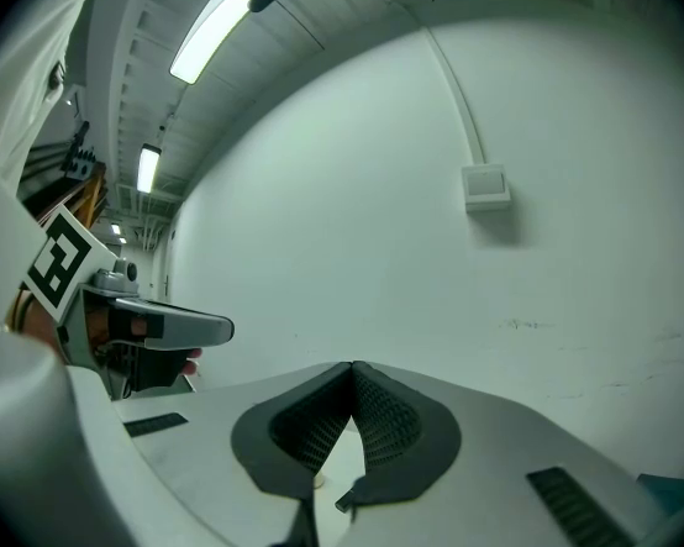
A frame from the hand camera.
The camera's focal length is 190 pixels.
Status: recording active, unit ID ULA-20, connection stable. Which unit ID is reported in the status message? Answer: The reported unit ID is ULA-20.
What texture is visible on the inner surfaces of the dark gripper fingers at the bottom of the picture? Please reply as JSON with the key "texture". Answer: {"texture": "a grid-like pattern of small raised or recessed cells"}
Could you estimate how much farther the spot at [200, 166] is from the camera than the spot at [412, 368]? No need to be exact. Answer: ~1543 mm
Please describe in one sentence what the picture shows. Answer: The picture shows a wide-angle view from a gripper with dark textured fingers facing a plain pale wall, with a second gripping device held at the left and a long, lit interior receding behind it.
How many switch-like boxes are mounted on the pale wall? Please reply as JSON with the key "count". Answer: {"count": 1}
I'd like the distance from the camera to the spot at [241, 342]. No need to be exact. Answer: ~823 mm
distance from camera to the small white box at [487, 185]? No need to be exact. Answer: ~268 mm
